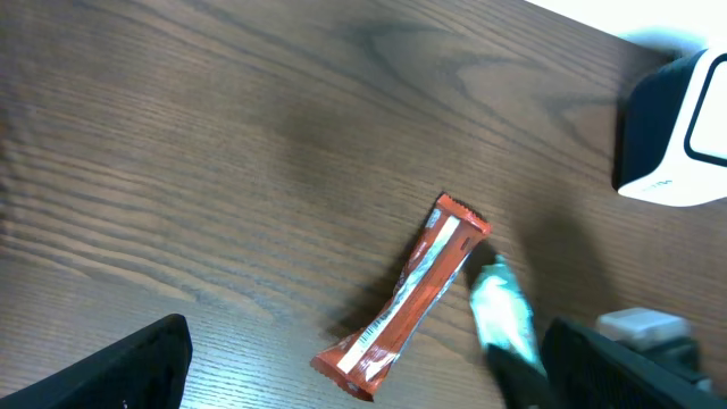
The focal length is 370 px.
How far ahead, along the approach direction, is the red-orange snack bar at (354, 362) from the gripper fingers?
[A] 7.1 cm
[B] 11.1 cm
[B] 11.1 cm

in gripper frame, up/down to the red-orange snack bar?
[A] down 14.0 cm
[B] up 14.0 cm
[A] down 14.0 cm

